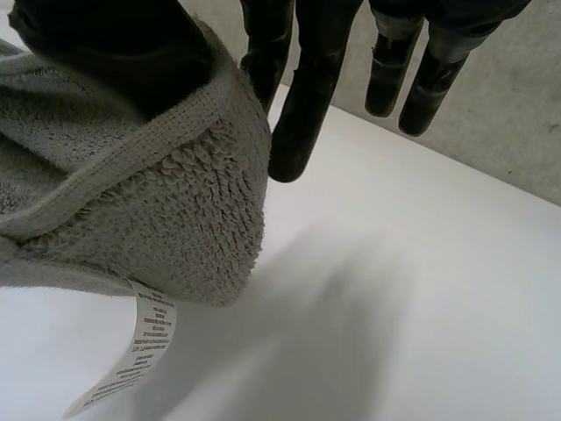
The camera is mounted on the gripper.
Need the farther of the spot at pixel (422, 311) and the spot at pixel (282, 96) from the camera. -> the spot at pixel (282, 96)
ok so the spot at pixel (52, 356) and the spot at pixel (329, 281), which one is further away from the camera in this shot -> the spot at pixel (329, 281)
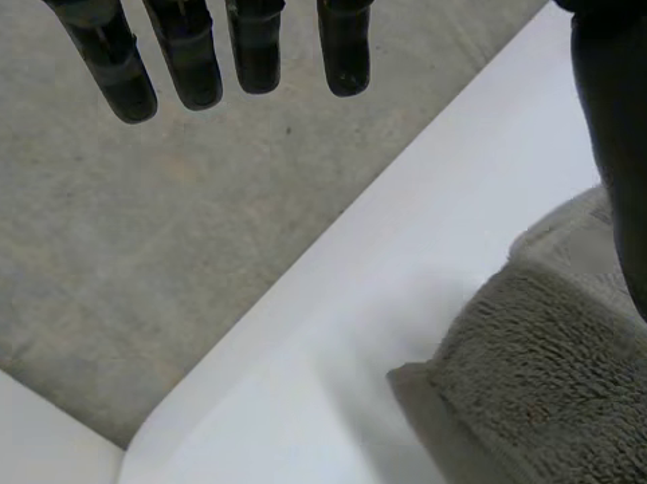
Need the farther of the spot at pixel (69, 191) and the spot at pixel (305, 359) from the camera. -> the spot at pixel (69, 191)
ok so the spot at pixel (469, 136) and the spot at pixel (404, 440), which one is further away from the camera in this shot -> the spot at pixel (469, 136)
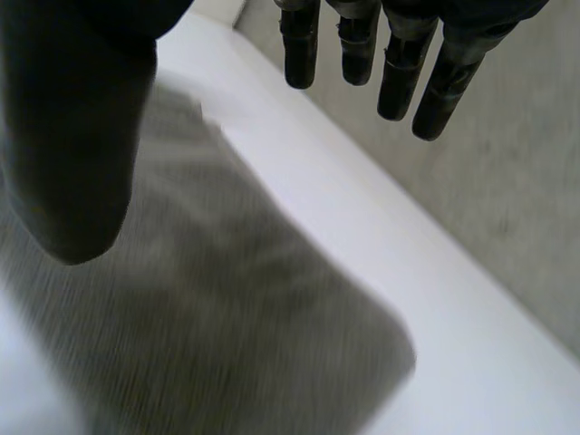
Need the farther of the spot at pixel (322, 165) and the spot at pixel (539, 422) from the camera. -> the spot at pixel (322, 165)
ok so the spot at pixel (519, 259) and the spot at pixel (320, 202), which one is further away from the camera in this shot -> the spot at pixel (519, 259)
